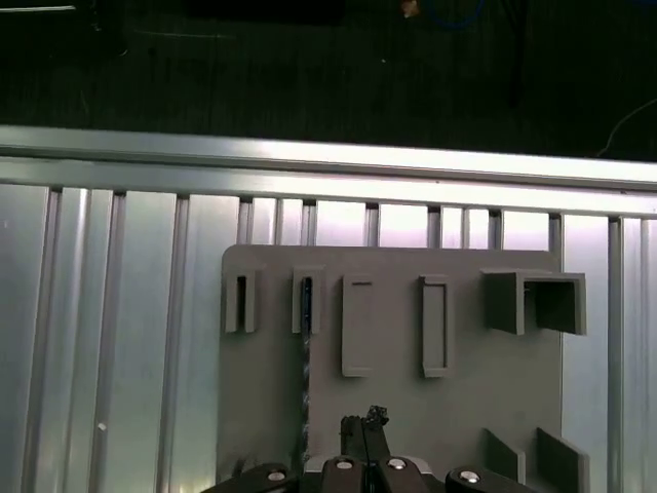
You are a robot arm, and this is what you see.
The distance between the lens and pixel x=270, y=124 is 40.8 inches.
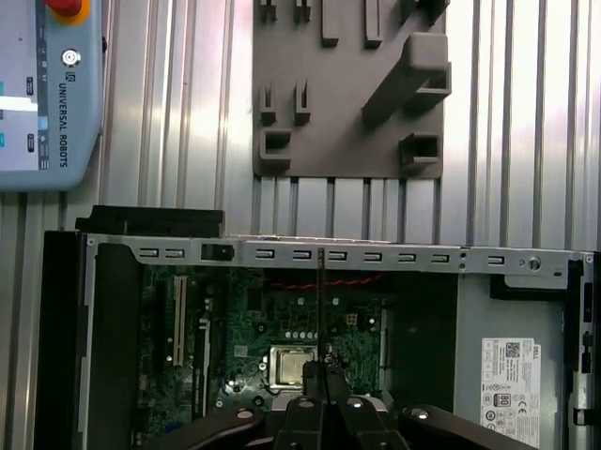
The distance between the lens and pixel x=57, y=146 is 13.6 inches.
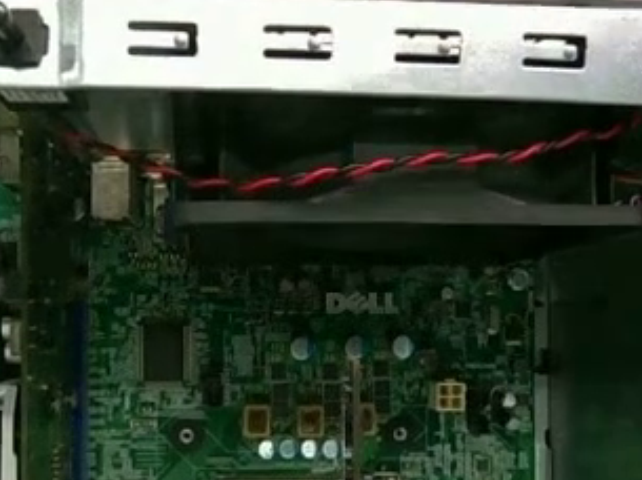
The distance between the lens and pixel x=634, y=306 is 9.7 inches.
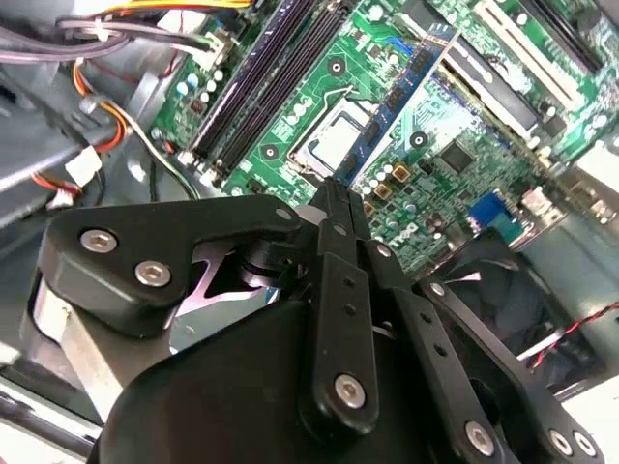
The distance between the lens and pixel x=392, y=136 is 10.5 inches.
